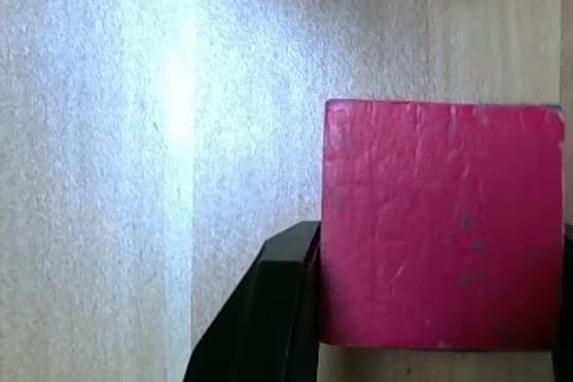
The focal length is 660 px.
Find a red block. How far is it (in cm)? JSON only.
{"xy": [441, 223], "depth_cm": 11.3}
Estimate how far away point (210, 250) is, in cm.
14.7
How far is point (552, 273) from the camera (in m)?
0.114
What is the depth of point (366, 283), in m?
0.113
